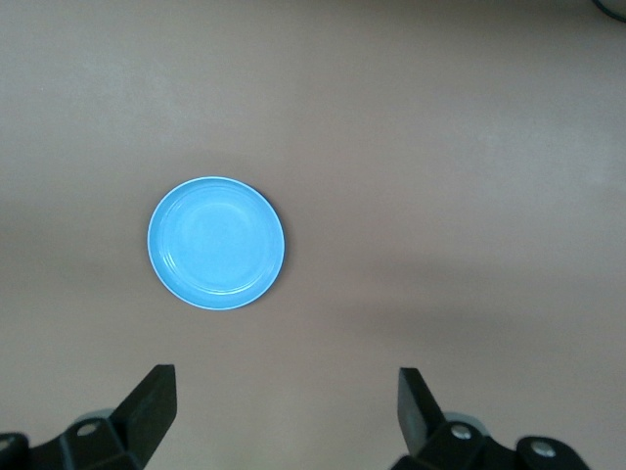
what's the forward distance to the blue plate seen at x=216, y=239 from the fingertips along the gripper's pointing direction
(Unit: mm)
406

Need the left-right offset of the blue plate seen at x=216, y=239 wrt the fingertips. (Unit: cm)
13.3 left

